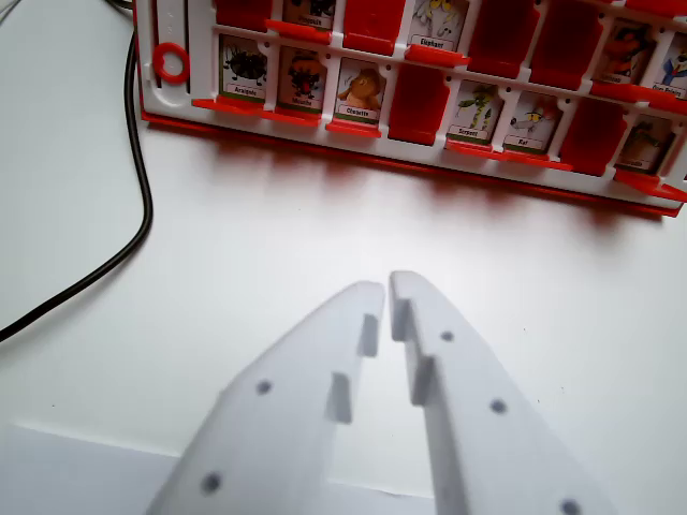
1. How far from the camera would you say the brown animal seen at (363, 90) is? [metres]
approx. 0.201 metres
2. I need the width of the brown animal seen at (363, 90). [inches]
approx. 0.7 inches
